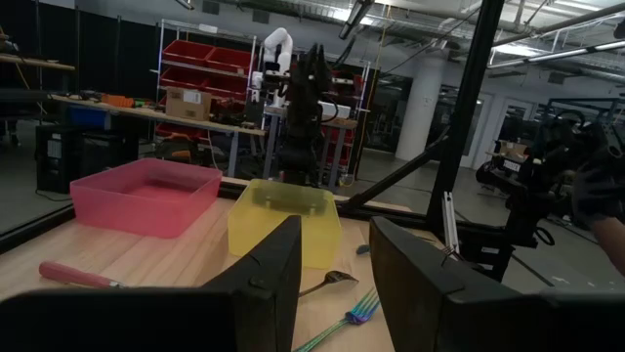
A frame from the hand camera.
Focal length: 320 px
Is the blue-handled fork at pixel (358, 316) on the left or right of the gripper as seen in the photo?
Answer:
Right
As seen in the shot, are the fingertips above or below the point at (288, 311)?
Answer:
Above
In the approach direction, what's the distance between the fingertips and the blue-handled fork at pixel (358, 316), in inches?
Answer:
8.9 in
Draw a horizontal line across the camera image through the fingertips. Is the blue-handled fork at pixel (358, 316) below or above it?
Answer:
Below
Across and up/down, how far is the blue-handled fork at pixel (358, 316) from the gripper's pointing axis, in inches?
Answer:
1.8 in right / 9.9 in down
